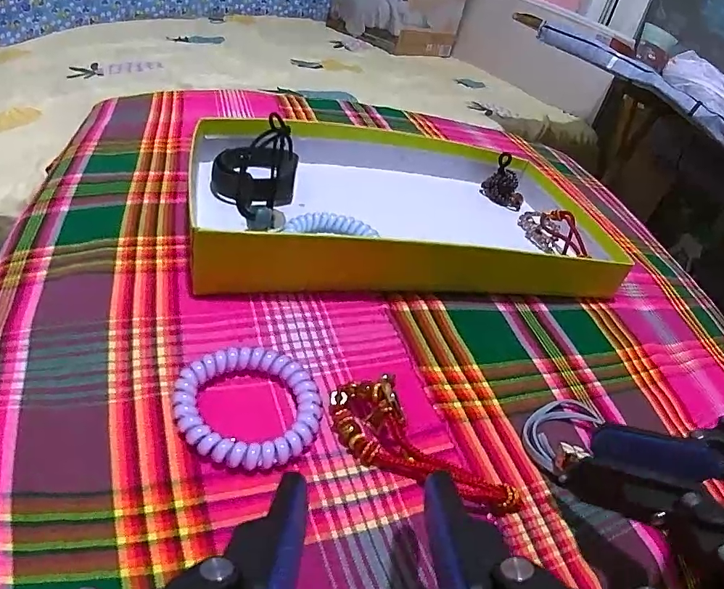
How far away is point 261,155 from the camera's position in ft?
0.909

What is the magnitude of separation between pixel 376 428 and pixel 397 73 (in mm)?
1108

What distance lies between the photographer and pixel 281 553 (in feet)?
0.259

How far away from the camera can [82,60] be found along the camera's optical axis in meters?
0.746

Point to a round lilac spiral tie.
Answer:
(246, 407)

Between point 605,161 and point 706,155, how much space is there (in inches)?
14.78

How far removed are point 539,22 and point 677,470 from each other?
0.804 metres

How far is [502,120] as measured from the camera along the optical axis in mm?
928

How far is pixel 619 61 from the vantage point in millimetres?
569

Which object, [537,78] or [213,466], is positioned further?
[537,78]

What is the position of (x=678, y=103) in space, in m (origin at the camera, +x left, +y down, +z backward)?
(-0.472, -0.316, -0.510)

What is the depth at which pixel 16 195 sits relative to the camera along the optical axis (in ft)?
1.145

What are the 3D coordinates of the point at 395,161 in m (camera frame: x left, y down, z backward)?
(-0.025, -0.105, -0.339)

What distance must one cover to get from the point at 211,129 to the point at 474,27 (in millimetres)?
1513

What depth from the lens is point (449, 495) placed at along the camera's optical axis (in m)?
0.100

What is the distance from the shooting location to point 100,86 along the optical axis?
61.6 centimetres

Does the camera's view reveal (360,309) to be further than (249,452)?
Yes

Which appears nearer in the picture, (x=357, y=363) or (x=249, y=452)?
(x=249, y=452)

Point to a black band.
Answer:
(254, 179)

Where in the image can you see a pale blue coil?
(330,226)

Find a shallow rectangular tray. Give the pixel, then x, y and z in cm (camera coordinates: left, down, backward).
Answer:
(407, 273), at (-2.2, -1.0, -21.5)
